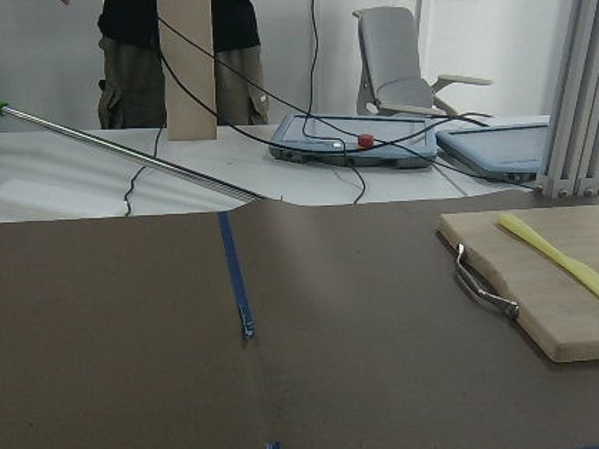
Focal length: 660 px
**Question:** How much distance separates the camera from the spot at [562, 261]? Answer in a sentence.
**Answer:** It's 57.2 cm away.

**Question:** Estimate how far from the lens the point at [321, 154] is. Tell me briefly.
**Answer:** Somewhere near 116.0 cm.

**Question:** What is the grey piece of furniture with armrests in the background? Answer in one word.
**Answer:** Chair

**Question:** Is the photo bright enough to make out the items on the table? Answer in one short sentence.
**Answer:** Yes, the lighting is good enough to see the items on the table clearly.

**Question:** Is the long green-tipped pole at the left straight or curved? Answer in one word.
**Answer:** Straight

